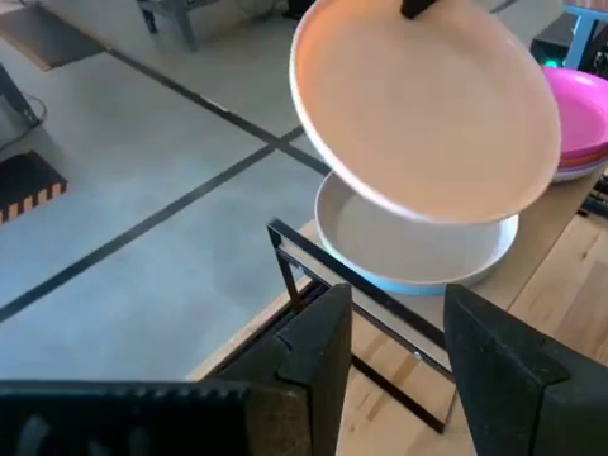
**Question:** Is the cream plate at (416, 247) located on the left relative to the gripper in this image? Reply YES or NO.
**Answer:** NO

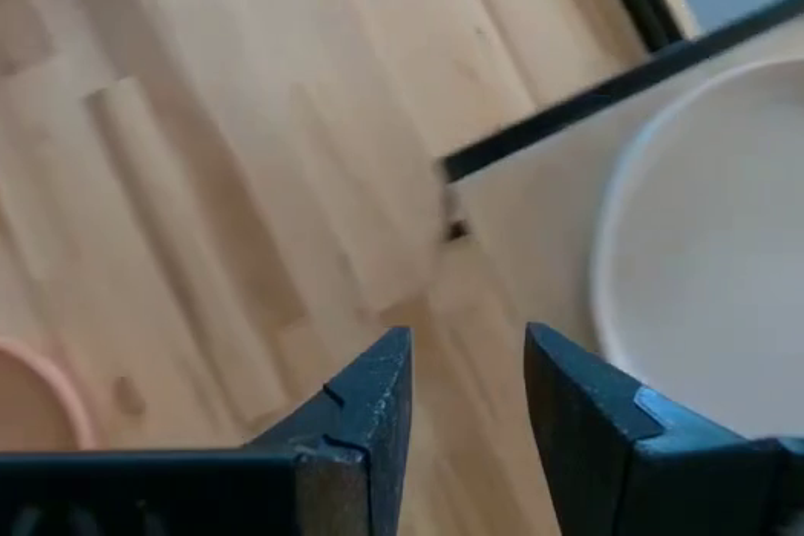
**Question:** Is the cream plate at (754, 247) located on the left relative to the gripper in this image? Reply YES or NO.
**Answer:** NO

